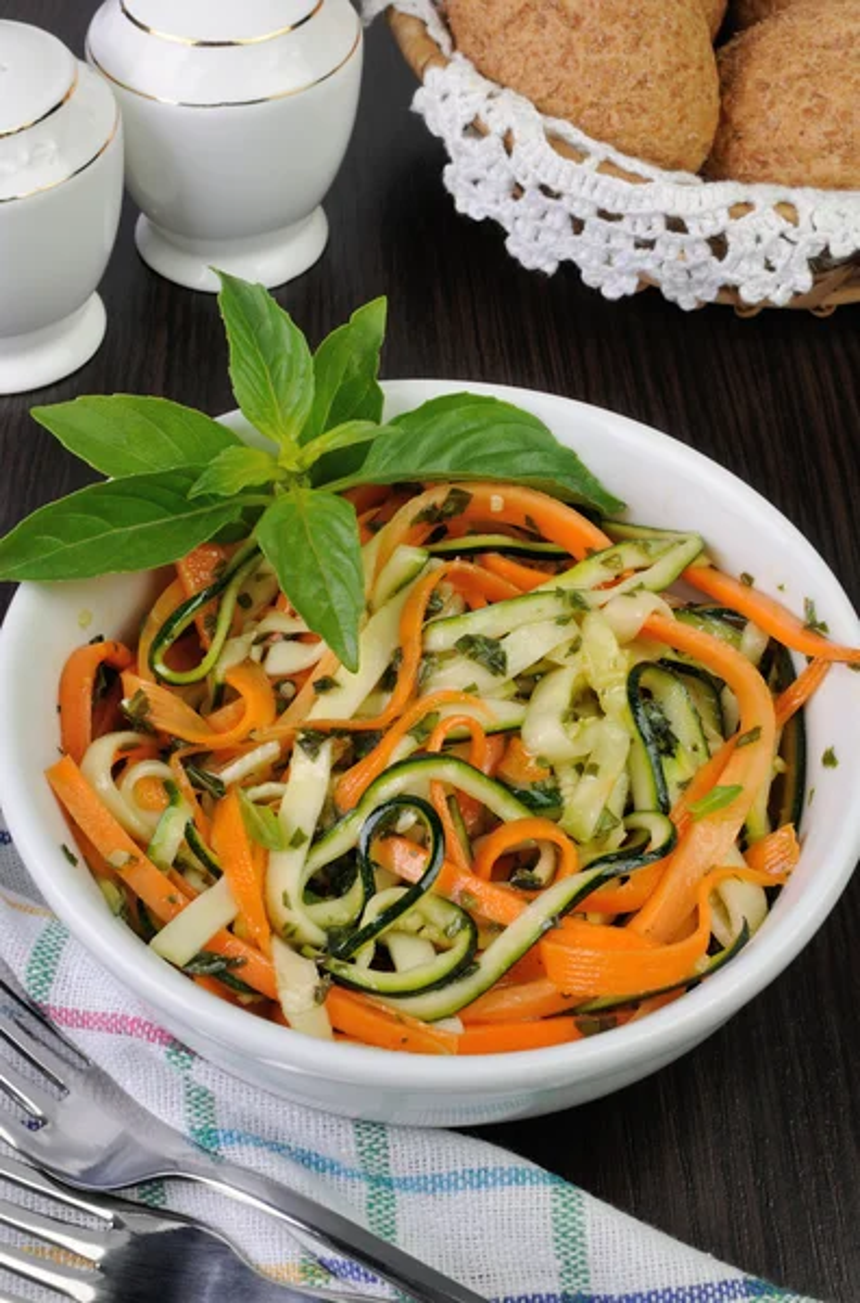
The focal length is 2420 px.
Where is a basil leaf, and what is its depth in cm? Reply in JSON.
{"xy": [478, 450], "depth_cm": 49.9}
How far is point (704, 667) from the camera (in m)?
0.50
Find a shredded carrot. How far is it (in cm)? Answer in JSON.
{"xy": [735, 776], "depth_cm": 47.2}
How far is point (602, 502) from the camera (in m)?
0.52
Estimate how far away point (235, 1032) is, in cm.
42.5
